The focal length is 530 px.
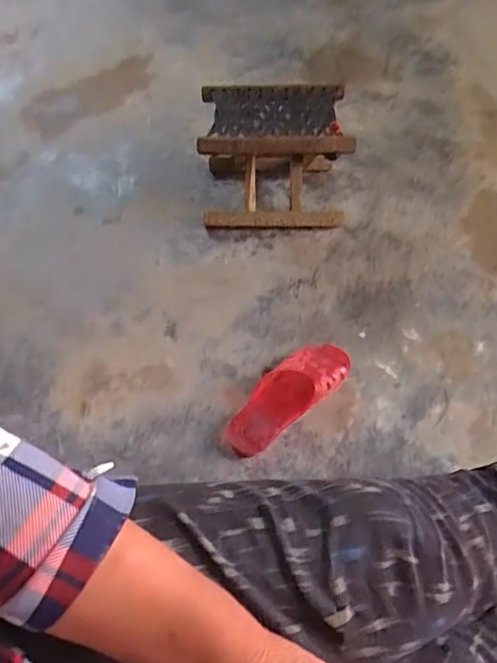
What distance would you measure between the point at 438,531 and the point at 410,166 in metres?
0.967

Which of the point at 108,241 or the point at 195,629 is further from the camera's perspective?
the point at 108,241

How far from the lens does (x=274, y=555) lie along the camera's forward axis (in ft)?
1.144

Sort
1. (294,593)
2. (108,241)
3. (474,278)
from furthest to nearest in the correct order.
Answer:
(108,241) → (474,278) → (294,593)

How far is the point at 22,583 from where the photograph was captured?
0.852 feet

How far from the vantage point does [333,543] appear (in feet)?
1.166

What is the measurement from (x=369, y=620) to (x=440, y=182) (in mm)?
988

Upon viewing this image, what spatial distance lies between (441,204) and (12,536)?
1038 millimetres

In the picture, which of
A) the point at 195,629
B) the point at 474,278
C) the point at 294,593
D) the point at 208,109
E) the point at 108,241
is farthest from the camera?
the point at 208,109

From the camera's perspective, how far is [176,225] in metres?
1.103

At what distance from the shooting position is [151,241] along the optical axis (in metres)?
1.077

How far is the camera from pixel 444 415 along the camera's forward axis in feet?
2.649

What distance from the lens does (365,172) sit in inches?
46.01

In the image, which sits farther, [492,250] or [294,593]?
[492,250]

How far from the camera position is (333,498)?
37.6 centimetres

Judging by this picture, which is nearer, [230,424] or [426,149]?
[230,424]

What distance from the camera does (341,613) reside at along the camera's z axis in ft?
1.116

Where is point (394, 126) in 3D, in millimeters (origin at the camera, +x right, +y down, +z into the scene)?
(349, -489, 1264)

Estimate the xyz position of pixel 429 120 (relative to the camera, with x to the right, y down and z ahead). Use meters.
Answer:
(0.433, -0.505, 1.264)

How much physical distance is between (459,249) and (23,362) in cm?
82.0

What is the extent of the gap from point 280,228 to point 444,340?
0.381m

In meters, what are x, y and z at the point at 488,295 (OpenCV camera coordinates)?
(0.427, -0.065, 0.943)

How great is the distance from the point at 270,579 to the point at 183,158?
1016 mm
